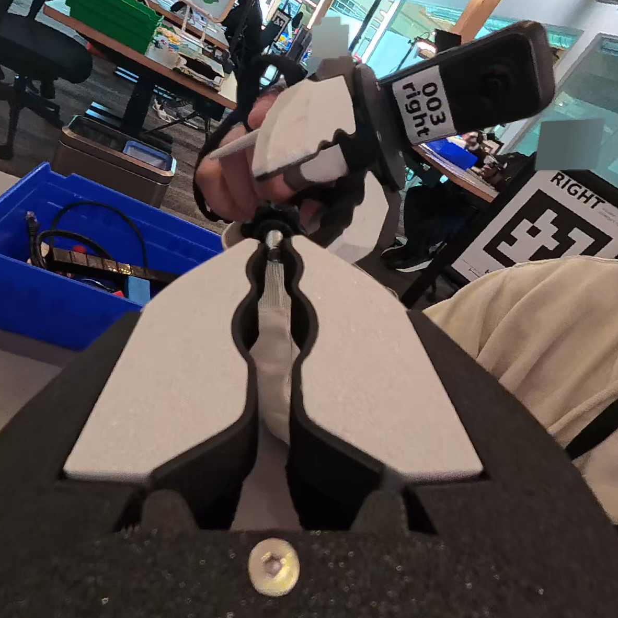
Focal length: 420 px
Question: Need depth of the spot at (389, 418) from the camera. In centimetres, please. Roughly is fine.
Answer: 7 centimetres

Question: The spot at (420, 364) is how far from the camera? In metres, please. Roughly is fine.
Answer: 0.08 metres

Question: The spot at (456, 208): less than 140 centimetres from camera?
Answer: nope

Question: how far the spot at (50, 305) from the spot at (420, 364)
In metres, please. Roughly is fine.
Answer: 0.42 metres

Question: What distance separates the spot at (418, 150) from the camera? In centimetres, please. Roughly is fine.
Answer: 230 centimetres

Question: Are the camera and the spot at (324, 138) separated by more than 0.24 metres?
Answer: nope

